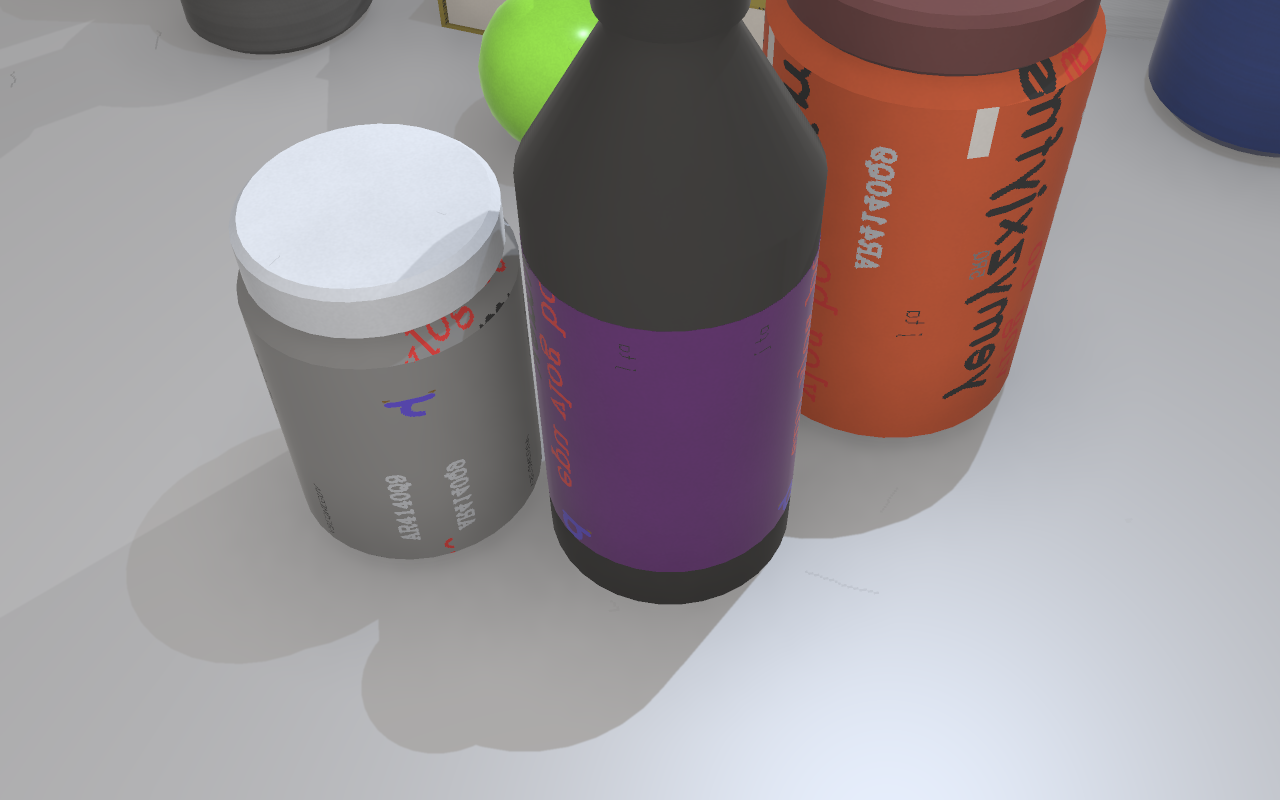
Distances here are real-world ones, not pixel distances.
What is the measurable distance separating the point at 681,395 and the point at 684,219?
45 mm

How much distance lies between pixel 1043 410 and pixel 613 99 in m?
0.193

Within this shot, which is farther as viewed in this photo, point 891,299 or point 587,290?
point 891,299

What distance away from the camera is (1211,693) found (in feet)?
1.049

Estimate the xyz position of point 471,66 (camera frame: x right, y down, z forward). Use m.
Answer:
(-0.064, -0.128, 0.500)

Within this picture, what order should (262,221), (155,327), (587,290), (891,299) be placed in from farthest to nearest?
(155,327)
(891,299)
(262,221)
(587,290)

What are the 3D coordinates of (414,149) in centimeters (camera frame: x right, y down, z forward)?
(-5.3, -5.9, 30.7)

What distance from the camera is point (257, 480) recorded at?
14.50 inches

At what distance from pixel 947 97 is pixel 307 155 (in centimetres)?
14.6

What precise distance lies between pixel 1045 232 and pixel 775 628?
122mm

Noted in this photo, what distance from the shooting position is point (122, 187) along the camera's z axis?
0.455m

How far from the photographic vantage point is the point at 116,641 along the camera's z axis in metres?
0.334

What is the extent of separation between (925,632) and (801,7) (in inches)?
6.16

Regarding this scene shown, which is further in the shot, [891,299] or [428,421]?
[891,299]

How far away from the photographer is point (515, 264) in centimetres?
30.8

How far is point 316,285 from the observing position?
0.907 feet

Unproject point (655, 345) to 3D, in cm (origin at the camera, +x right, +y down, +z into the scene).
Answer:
(0.3, -1.1, 26.6)

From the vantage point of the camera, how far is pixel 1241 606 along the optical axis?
33.6cm

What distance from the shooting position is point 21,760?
1.027 feet

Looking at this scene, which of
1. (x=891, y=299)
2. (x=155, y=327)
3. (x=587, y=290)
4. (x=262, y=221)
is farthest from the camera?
(x=155, y=327)

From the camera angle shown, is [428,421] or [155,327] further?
[155,327]

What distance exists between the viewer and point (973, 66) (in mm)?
279

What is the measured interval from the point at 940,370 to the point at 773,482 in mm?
62
